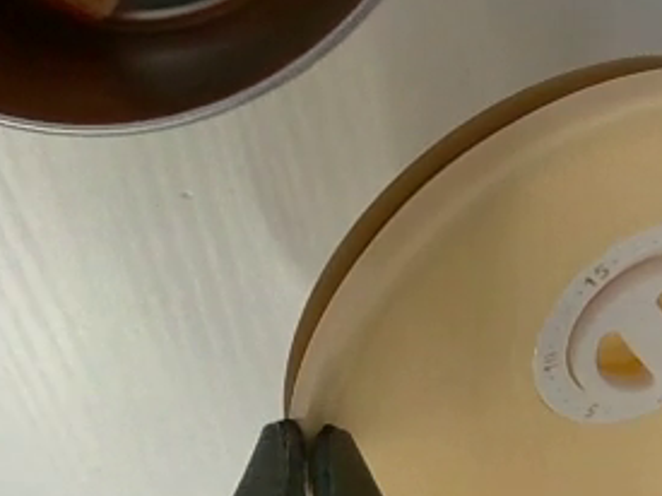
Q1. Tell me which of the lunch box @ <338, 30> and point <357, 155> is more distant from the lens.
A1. Point <357, 155> is further.

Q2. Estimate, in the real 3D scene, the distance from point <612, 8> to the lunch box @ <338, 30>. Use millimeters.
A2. That's roughly 91 millimeters.

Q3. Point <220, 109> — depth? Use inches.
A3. Roughly 6 inches from the viewpoint.

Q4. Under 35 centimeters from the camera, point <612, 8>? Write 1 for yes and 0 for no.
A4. 1

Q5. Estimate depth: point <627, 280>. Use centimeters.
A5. The camera is 15 centimeters from point <627, 280>.

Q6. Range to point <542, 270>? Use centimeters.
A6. Approximately 14 centimeters.

